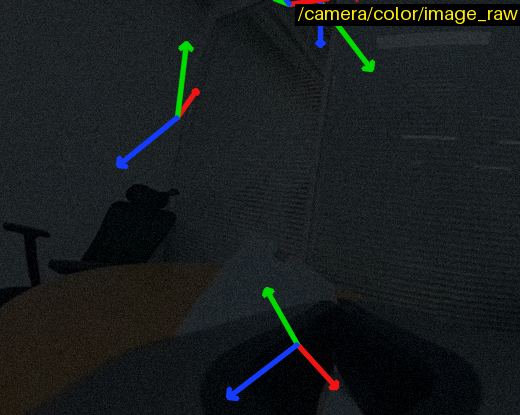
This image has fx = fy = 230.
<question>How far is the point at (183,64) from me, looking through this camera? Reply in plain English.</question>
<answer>The camera sees the point at (183,64) at a depth of 1.66 m.</answer>
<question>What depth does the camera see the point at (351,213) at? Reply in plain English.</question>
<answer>In this image, the depth of the point at (351,213) is roughly 0.84 m.</answer>
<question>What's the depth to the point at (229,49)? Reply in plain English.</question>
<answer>The range from the camera to the point at (229,49) is 1.44 m.</answer>
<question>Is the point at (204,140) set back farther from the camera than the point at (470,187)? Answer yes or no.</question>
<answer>yes</answer>
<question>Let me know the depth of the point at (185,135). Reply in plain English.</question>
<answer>The point at (185,135) appears at a camera distance of 1.62 m.</answer>
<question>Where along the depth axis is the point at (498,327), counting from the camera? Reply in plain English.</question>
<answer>Relative to the camera, the point at (498,327) sits at a depth of 0.45 m.</answer>
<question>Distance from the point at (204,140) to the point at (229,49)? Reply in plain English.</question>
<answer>The segment joining the point at (229,49) and the point at (204,140) has a length of 0.67 m.</answer>
